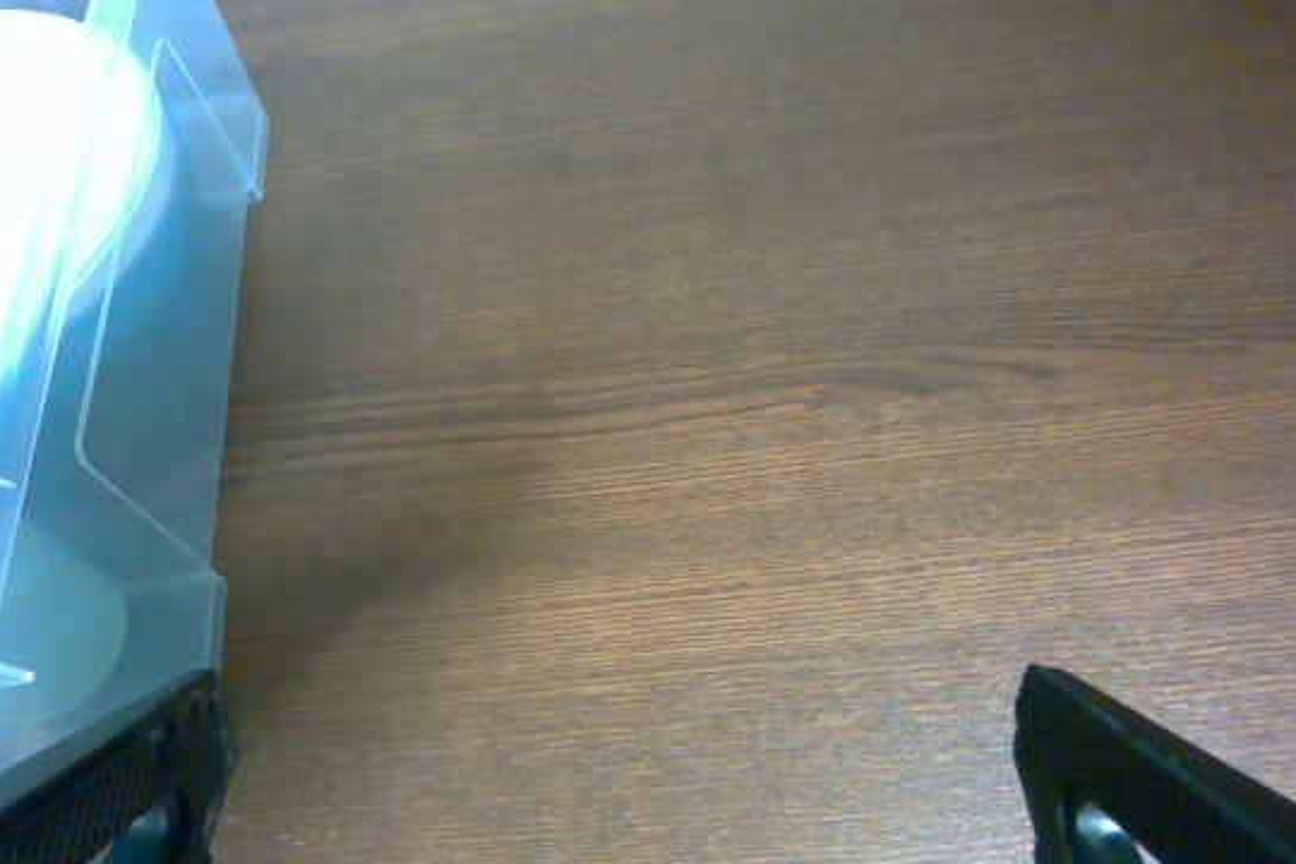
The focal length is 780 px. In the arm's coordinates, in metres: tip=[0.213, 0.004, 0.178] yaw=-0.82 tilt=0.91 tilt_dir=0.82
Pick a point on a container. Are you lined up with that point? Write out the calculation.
Container: pixel (75, 589)
Where the gripper would land, going straight down: (654, 791)
Offset right in the picture ≈ -0.177 m
Offset up in the picture ≈ 0.052 m
Picture right, in the arm's axes = (cos(yaw), sin(yaw)) = (cos(-0.82), sin(-0.82)) = (0.682, -0.731)
Picture up, in the arm's axes = (-sin(yaw), cos(yaw)) = (0.731, 0.682)
Move = offset right × picture right + offset up × picture up = -0.177 × (0.682, -0.731) + 0.052 × (0.731, 0.682) = (-0.083, 0.165) m
Target = tip + move = (0.213, 0.004) + (-0.083, 0.165) = (0.130, 0.169) m
Length of the move = √((-0.083)² + 0.165²) = 0.185 m
Lined up (within 0.02 m)? 0.185 ≥ 0.02, so no
